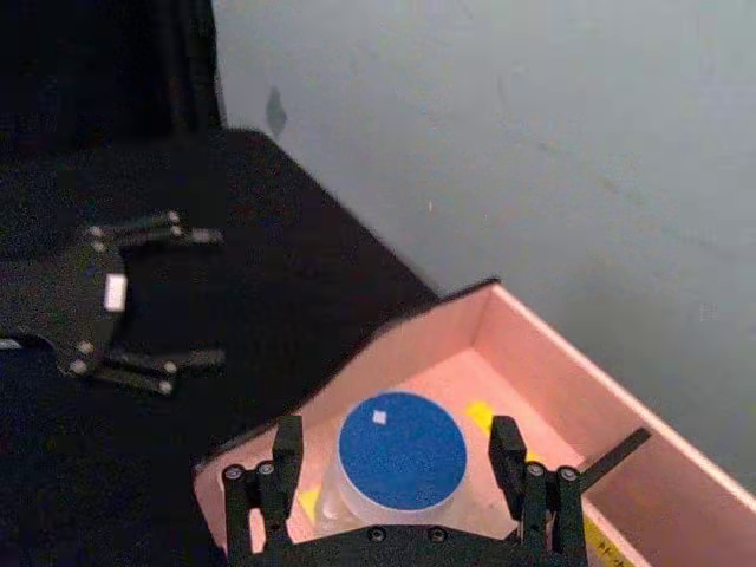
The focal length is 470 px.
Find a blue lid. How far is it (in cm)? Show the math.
Location: (403, 455)
Opposite edges: (338, 451), (466, 451)
Span in the image = 466 - 338 = 128 px
Physical span ≈ 5.1 cm
Depth = focal length × physical span / span in the image = 470 × 5.1 / 128 = 18.7 cm
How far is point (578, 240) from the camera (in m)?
0.325
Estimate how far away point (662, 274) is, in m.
0.283
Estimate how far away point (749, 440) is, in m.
0.273
